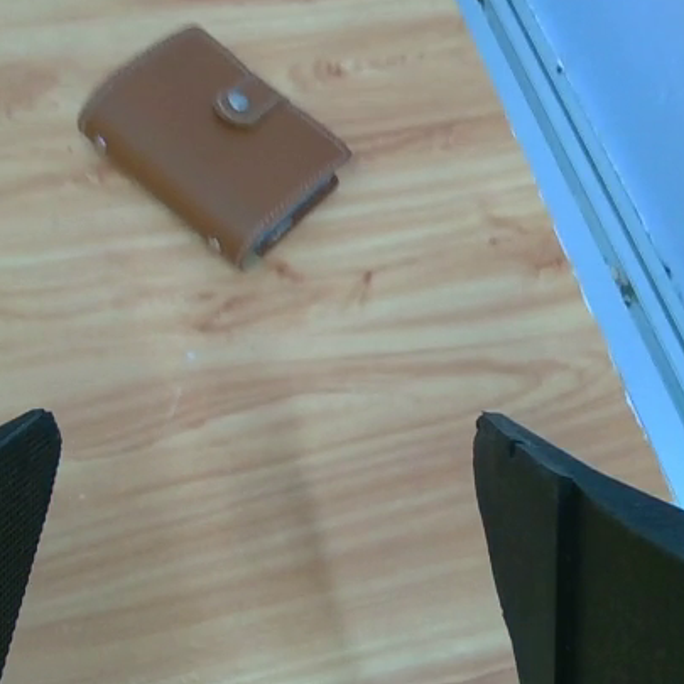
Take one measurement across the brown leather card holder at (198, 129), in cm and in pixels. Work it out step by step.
Physical size ~ 7.4 cm
Opposite edges: (161, 202), (264, 81)
Size in the image = sqrt((264 - 161)**2 + (202 - 81)**2) = 159 px
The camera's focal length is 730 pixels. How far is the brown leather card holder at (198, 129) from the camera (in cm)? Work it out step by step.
Depth = focal length * physical size / size in the image = 730 * 7.4 / 159 = 34.0 cm
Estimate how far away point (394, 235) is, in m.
0.346
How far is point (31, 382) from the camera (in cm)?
29.5
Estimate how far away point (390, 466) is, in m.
0.300
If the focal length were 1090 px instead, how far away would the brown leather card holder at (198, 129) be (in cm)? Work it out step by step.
Depth = focal length * physical size / size in the image = 1090 * 7.4 / 159 = 50.7 cm
